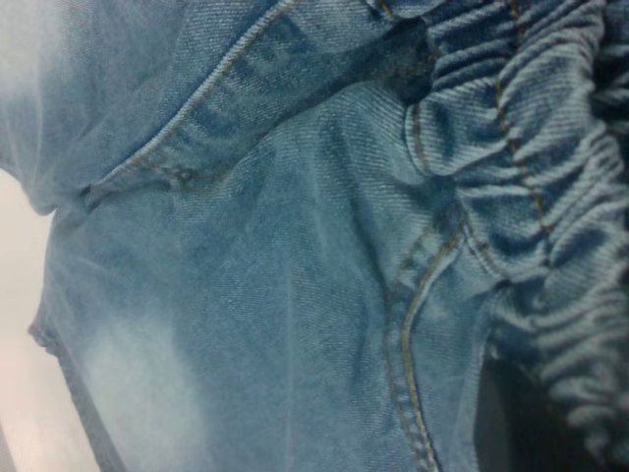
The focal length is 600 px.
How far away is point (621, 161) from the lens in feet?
0.38

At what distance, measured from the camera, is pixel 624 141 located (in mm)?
116

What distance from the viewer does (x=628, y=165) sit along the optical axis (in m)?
0.12

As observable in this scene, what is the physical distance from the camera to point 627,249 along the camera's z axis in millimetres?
116

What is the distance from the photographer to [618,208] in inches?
4.58
